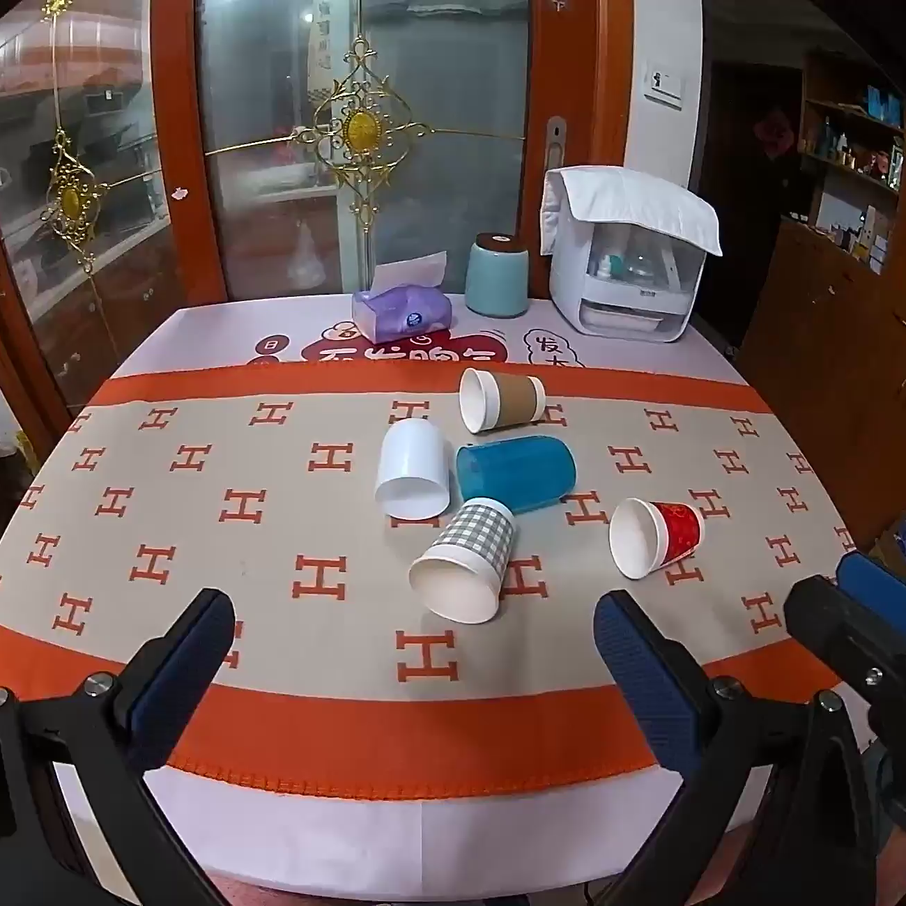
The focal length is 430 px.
Operator: Against the red paper cup at (657,537), is the cloth at (632,201) farther from or nearer to the camera? Pick farther or closer.
A) farther
B) closer
Robot: A)
Operator: If the gripper fingers can only open to 0.05 metres, is the white plastic cup at (413,469) too wide to fit between them?
A) No
B) Yes
Robot: B)
Operator: Should the cloth at (632,201) go left or right if it is to be horizontally centred in this photo?
A) right
B) left
Robot: B)
